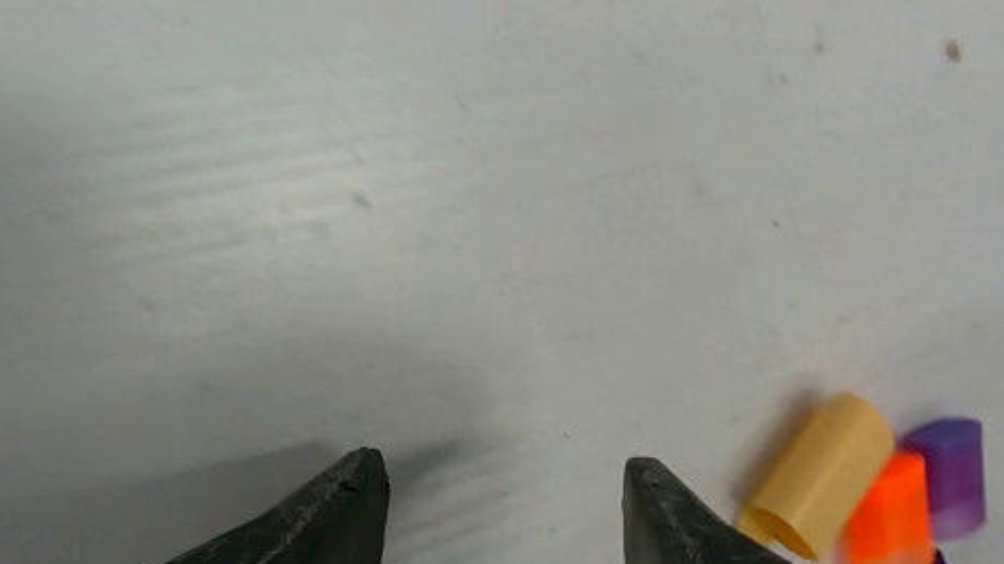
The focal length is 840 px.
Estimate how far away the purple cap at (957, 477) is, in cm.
24.8
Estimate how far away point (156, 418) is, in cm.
14.0
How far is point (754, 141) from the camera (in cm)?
20.0
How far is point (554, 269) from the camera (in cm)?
17.6
